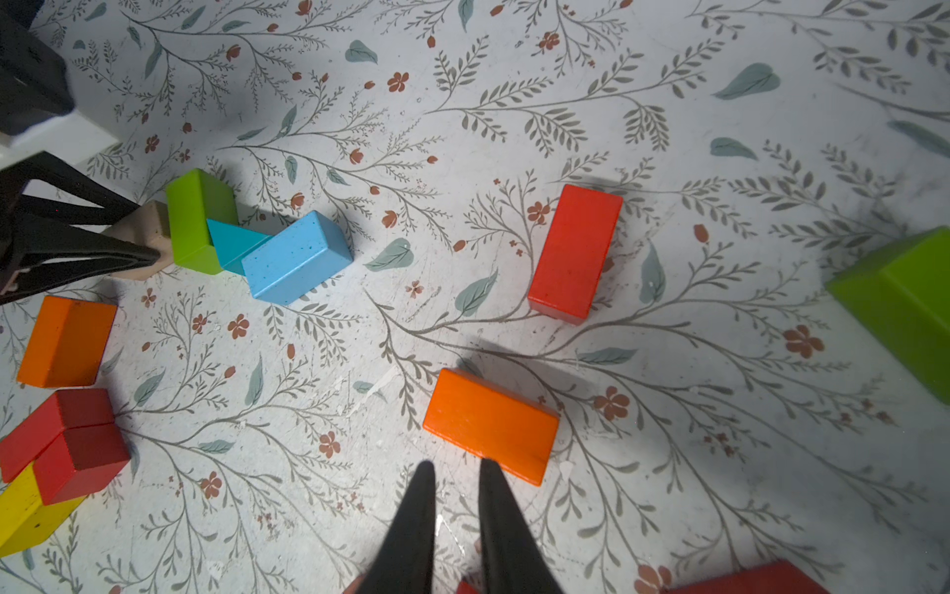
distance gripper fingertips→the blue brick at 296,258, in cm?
Approx. 16.1 cm.
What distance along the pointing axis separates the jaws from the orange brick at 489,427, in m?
Approx. 0.050 m.
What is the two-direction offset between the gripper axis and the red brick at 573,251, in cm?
Right 5.4 cm, up 3.1 cm.
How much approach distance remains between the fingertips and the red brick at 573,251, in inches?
Approx. 3.6 in.
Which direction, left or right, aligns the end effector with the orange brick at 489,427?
Right.
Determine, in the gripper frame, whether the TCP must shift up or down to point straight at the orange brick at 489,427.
Down.
